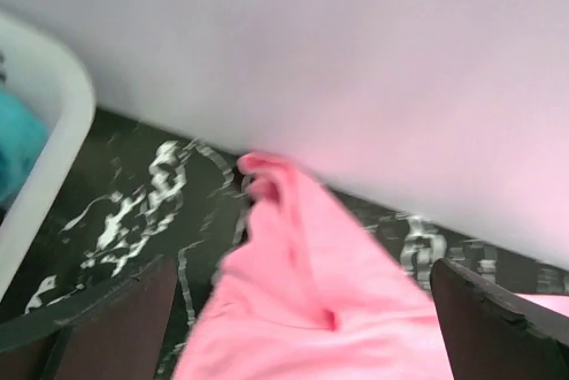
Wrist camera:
Q: From the wrist camera view, how far is the cloth located at (313,378) from the fingertips?
[a] 10.8 centimetres [b] 45.2 centimetres [c] 22.0 centimetres [d] 92.6 centimetres
A: c
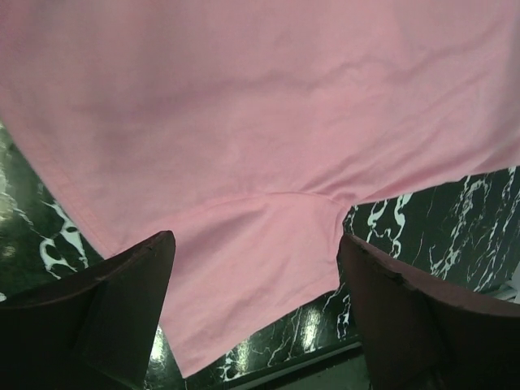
Q: From the wrist camera view, how far is the pink cloth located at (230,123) from the fingertips?
[a] 5.1 centimetres [b] 23.1 centimetres [c] 10.9 centimetres
A: c
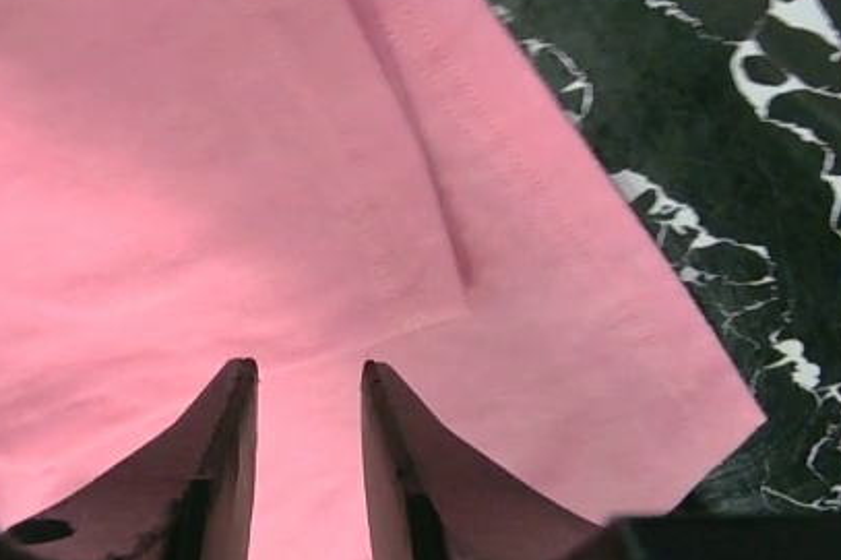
Q: From the wrist camera view, how far is the pink cloth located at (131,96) from the fingertips?
[a] 8.4 centimetres [b] 2.5 centimetres [c] 5.6 centimetres [d] 3.7 centimetres
A: a
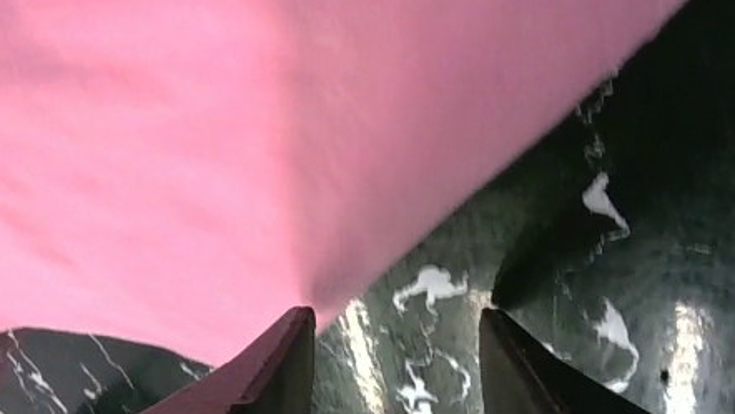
Q: From the wrist camera view, how far is the pink cloth located at (187,72) from the fingertips?
[a] 28.9 centimetres [b] 59.0 centimetres [c] 14.1 centimetres [d] 6.9 centimetres
A: d
